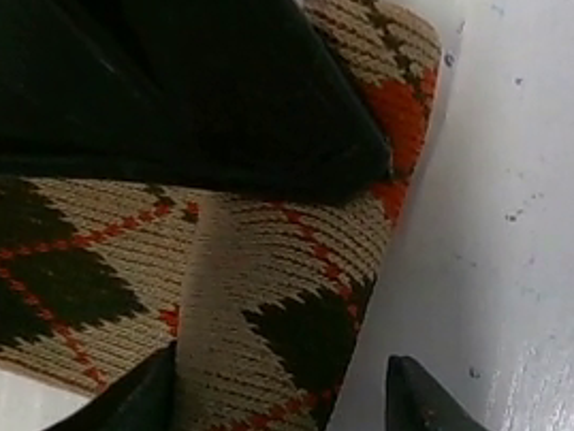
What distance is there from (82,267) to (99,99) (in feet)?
0.165

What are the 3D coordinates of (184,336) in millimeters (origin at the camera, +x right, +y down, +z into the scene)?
(-17, 21, 143)

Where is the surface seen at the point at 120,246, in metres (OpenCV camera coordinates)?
(-0.030, 0.006, 0.154)

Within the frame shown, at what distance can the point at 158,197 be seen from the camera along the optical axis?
0.508ft

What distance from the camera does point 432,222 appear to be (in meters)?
0.154

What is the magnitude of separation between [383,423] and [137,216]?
6.0cm

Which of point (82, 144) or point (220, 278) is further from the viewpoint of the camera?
point (220, 278)

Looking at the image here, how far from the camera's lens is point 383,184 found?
141mm

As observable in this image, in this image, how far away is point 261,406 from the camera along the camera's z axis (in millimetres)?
136

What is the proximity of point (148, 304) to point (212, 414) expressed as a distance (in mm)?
28

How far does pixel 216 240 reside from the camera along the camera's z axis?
142 millimetres

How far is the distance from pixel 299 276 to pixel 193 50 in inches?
1.66

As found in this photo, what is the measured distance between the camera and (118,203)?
154 millimetres

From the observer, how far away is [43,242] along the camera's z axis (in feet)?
0.509

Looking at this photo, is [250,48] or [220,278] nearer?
[250,48]

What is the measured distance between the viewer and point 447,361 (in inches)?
6.00

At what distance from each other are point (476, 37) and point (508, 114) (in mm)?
15

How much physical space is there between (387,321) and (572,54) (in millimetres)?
59

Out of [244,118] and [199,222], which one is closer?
[244,118]

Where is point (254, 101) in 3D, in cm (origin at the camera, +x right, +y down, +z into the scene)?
(-0.4, -1.6, 12.1)

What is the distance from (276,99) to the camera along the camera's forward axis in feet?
0.399
